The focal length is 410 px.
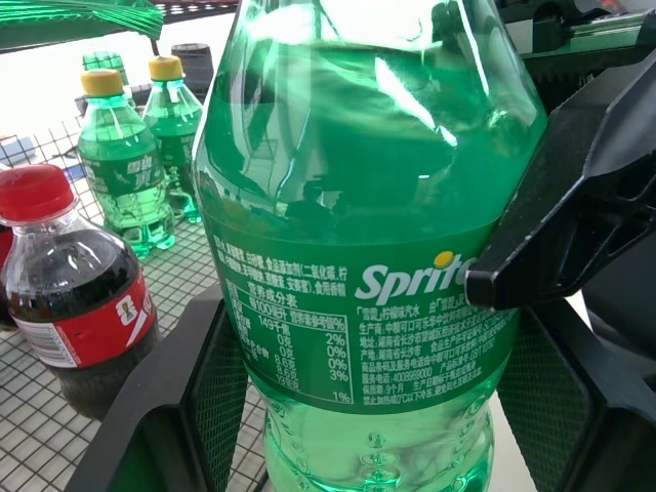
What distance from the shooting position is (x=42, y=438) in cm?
24.7

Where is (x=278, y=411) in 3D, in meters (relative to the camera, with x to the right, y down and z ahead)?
(-0.009, 0.031, 0.076)

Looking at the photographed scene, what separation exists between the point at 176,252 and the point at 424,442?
36.3 centimetres

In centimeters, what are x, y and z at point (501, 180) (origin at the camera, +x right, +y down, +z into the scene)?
(2.5, -1.0, 5.8)

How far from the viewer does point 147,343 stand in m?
0.235

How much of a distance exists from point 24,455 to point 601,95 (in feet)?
1.057

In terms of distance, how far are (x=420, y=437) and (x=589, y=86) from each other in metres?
0.067

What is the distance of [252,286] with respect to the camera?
6.0 cm

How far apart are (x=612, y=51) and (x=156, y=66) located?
360 millimetres

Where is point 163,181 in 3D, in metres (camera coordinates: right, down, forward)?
(-0.147, -0.060, 0.363)

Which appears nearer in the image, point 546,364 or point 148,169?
point 546,364

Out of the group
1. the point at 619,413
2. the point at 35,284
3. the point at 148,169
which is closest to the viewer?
the point at 619,413

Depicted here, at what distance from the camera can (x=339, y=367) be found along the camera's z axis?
6.1 cm

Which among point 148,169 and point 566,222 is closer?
point 566,222

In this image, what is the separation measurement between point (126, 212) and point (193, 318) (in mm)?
309

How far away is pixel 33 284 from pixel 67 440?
0.119 metres

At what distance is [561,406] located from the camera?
65 millimetres

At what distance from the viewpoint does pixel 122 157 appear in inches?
12.55

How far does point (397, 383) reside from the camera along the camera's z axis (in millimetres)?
62

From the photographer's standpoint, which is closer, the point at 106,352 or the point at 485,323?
the point at 485,323

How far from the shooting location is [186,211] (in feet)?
1.379

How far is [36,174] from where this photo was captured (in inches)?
7.10

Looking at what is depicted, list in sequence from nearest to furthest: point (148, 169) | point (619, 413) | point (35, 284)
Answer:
point (619, 413)
point (35, 284)
point (148, 169)
